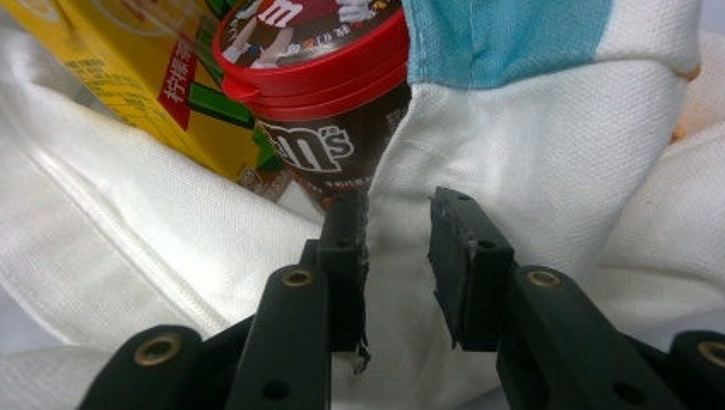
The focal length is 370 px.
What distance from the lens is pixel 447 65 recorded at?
0.095 m

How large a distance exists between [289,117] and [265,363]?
0.067 meters

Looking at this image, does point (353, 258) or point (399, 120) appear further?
point (399, 120)

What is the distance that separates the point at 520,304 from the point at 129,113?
137 millimetres

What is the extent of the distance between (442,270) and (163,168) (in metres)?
0.103

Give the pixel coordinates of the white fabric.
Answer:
(532, 154)

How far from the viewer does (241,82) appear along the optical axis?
0.098 meters

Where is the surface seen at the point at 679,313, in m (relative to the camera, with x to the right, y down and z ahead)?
(0.080, 0.027, 0.092)

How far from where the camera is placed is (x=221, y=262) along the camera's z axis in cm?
12.1

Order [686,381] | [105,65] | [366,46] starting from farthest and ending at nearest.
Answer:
[105,65], [366,46], [686,381]

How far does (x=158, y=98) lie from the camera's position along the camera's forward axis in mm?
114

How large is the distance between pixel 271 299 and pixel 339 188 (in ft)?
0.171

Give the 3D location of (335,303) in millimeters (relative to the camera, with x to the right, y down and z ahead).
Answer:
(-5, 19, 72)

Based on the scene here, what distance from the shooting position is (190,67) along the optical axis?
0.119 meters

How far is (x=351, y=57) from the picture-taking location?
0.088 m

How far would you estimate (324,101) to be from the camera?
95 mm

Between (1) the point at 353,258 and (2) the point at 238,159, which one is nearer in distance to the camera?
(1) the point at 353,258

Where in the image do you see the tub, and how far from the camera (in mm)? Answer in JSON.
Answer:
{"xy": [315, 103], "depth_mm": 96}

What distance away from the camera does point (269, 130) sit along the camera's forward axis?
11.1cm
